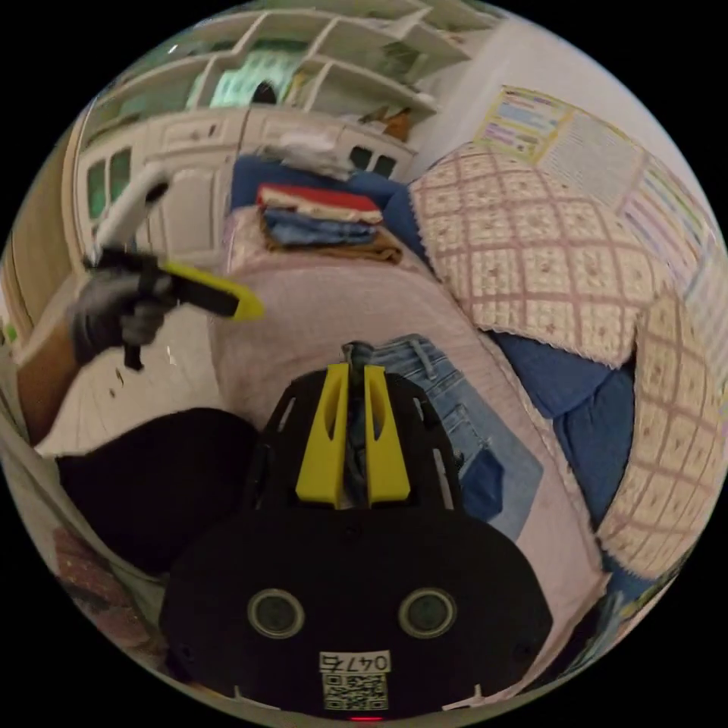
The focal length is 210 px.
Of the spot at 332,340 and the spot at 522,287, which is a longer way from the camera? Tell me briefly.

The spot at 522,287 is the farther one.

Quick one: the spot at 266,212 nearer the lens than the spot at 293,189?

Yes

Seen from the camera, which is farther off, the spot at 423,314 or the spot at 286,313? Tell me briefly.

The spot at 423,314, by depth.

How distant is the spot at 293,189 from the spot at 266,212 (centimeters)? Tell me briefly.

approx 23.0 cm

how far apart the spot at 332,340 and the spot at 368,267
Measure in centimeters. Tell me briefly.

Approximately 38.7 cm.

